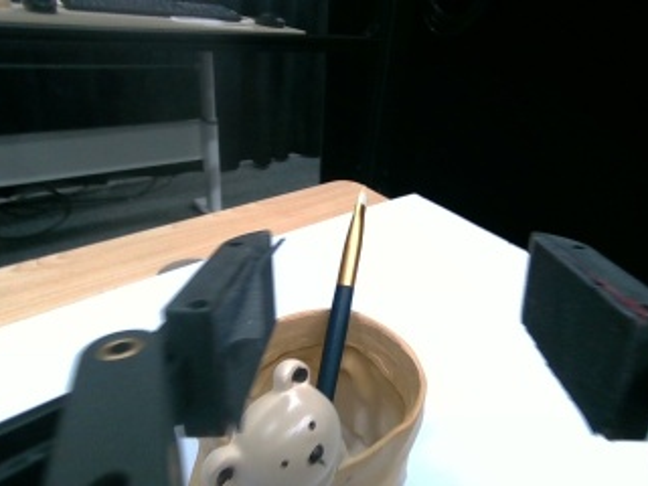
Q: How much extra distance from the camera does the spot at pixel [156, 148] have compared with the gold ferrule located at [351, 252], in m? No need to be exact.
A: about 1.4 m
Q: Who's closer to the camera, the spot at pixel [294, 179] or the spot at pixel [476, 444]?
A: the spot at pixel [476, 444]
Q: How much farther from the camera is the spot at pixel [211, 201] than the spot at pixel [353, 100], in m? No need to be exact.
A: about 0.5 m
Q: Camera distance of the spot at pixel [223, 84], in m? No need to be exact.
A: about 1.9 m
